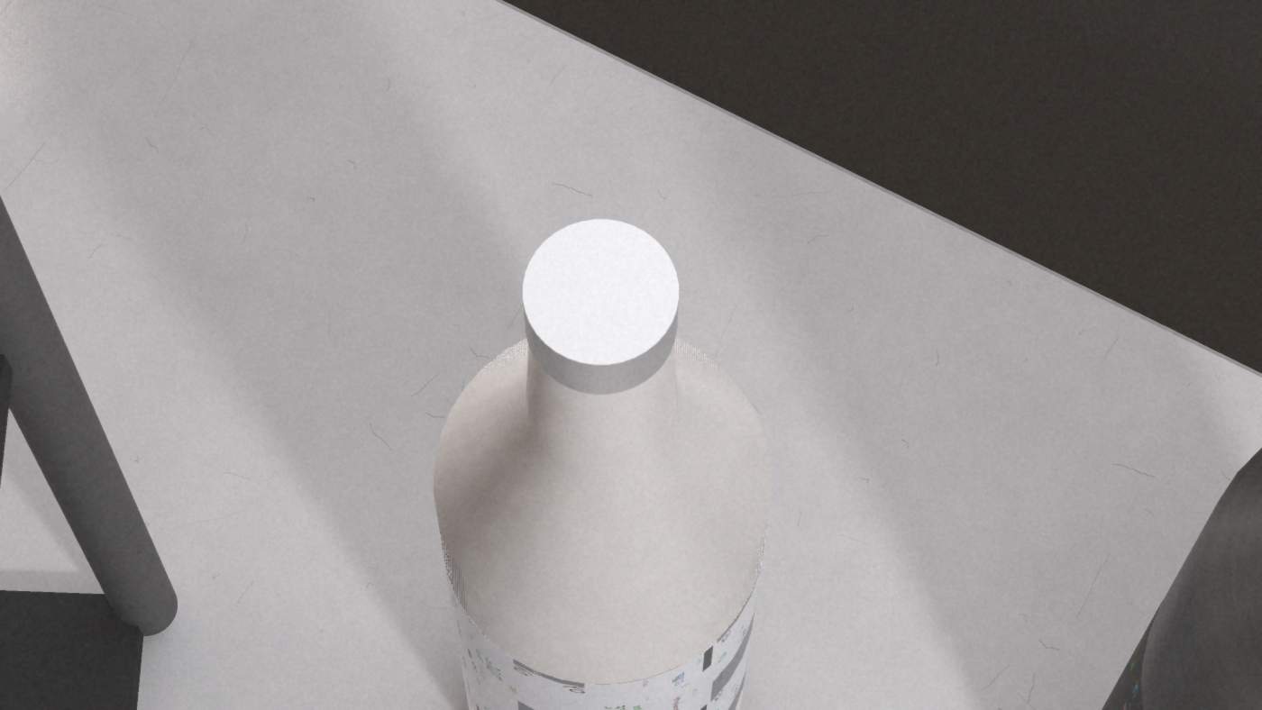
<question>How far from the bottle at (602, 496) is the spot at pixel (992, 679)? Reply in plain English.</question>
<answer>distance from the spot at pixel (992, 679) to the bottle at (602, 496) is roughly 255 mm</answer>
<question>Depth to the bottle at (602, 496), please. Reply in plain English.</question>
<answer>In this image, the depth of the bottle at (602, 496) is roughly 697 mm.</answer>
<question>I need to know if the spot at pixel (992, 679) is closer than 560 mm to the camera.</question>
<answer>No</answer>
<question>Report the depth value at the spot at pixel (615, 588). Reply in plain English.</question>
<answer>The camera sees the spot at pixel (615, 588) at a depth of 719 mm.</answer>
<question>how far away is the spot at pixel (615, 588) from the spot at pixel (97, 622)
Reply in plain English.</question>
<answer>The estimated distance from the spot at pixel (615, 588) to the spot at pixel (97, 622) is 244 mm.</answer>
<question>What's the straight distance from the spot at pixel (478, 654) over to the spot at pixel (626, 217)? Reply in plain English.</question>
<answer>Taking depth into account, the spot at pixel (478, 654) and the spot at pixel (626, 217) are 208 mm apart.</answer>
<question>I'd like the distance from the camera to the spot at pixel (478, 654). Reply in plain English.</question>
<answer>In this image, the depth of the spot at pixel (478, 654) is roughly 797 mm.</answer>
